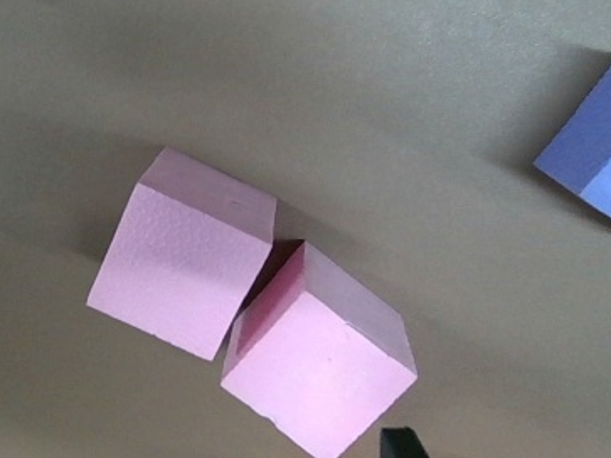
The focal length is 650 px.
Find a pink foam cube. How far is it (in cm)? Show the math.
Position in the image: (320, 359)
Endpoints: (253, 305), (385, 409)
Size in pixels = sqrt((385 - 253)**2 + (409 - 305)**2) = 168 px
True size ~ 7.5 cm
Distance = focal length * true size / size in pixels = 650 * 7.5 / 168 = 29.0 cm
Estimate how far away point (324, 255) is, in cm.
31.9
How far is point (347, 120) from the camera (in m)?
0.301
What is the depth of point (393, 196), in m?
0.308
